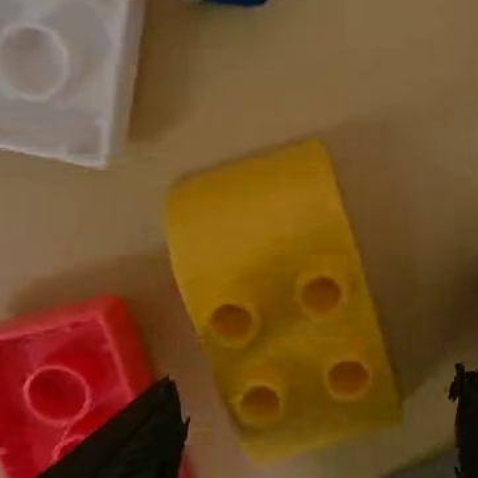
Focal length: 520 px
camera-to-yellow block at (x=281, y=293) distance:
94 millimeters.
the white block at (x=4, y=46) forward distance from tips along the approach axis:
23 millimeters.
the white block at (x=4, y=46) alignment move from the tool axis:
55 millimeters to the left; 60 millimeters up.
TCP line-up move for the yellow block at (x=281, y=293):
7 millimeters to the left; 19 millimeters up.
